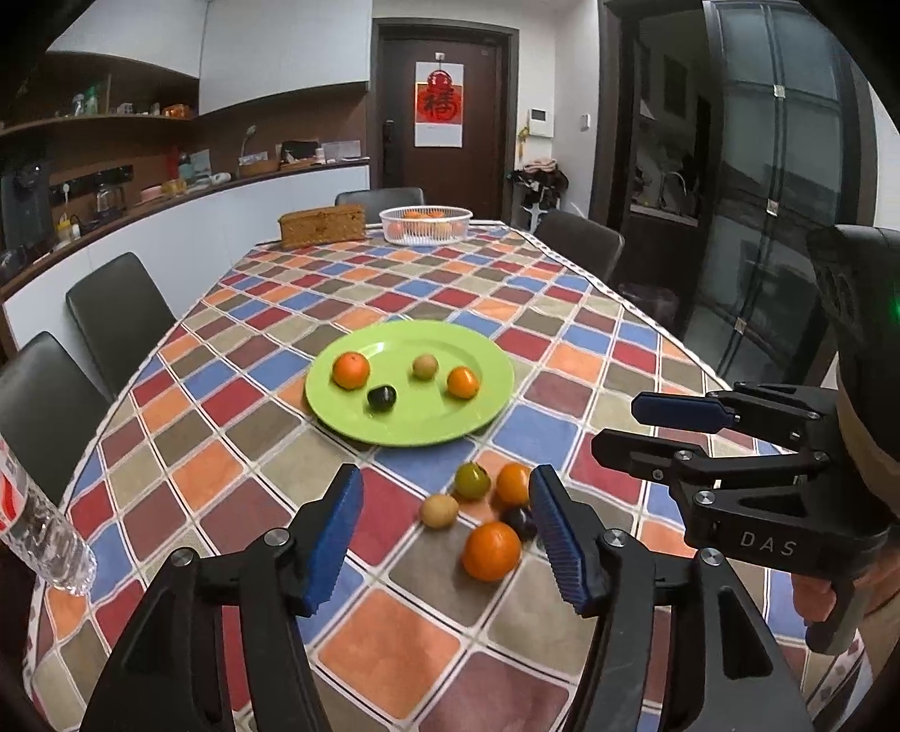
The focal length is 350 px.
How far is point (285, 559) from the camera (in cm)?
7.0
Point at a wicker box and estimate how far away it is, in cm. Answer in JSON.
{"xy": [329, 224], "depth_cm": 87.7}
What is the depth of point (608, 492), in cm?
26.0
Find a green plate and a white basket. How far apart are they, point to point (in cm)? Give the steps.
Green plate: pixel (426, 415), depth: about 33.0 cm
White basket: pixel (448, 230), depth: about 85.0 cm
Difference across the image: about 43.3 cm
Depth difference = 85.0 - 33.0 = 52.0 cm
Straight-line distance = sqrt(difference across the image^2 + depth difference^2) = sqrt(43.3^2 + 52.0^2) = 67.7 cm
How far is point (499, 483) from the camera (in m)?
0.248
